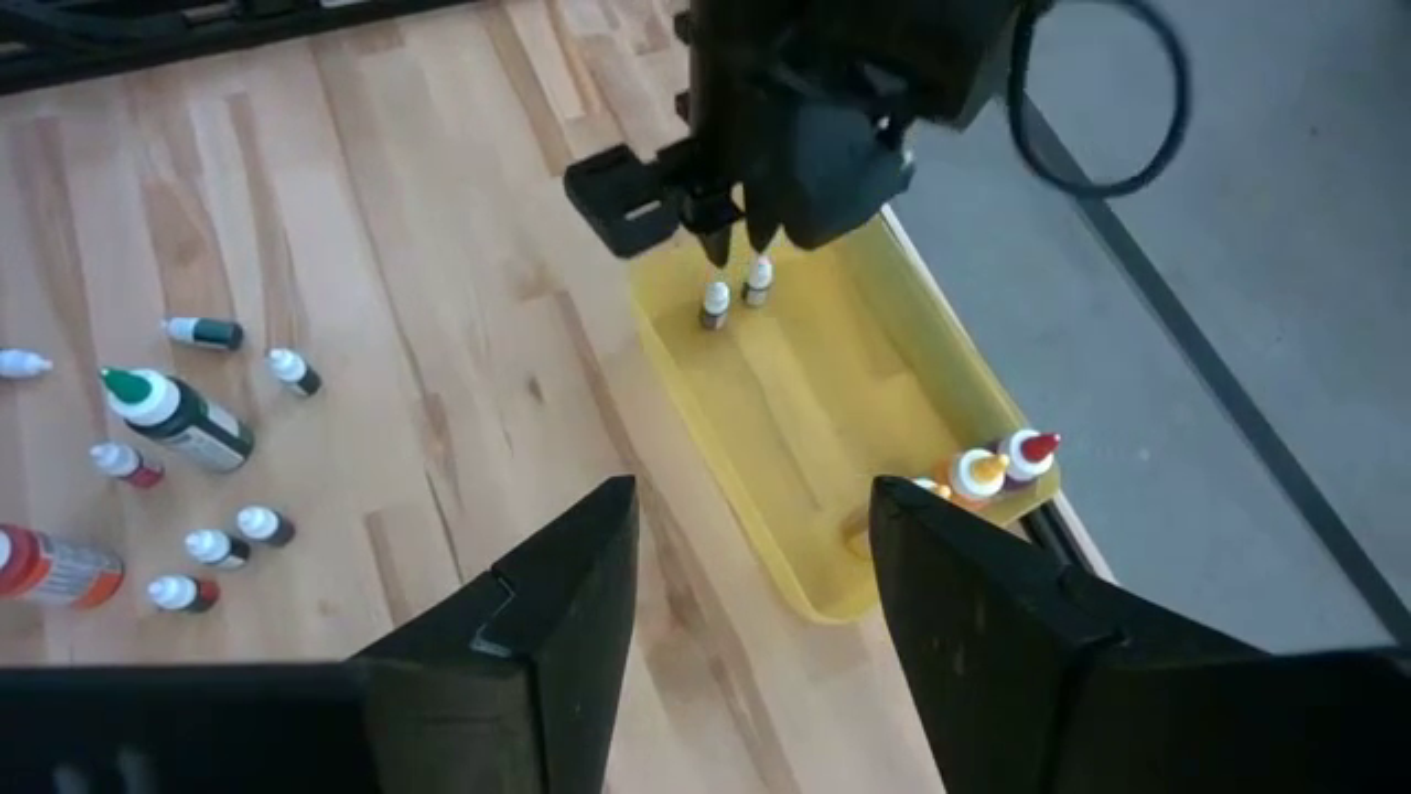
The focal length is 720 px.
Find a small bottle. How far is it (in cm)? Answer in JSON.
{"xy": [120, 462], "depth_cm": 41.3}
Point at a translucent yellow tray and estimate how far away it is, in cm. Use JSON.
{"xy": [841, 389], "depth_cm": 52.2}
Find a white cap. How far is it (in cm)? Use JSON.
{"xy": [173, 587], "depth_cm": 38.8}
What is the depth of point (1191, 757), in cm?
5.1
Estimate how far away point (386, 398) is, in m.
0.482
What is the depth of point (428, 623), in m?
0.064
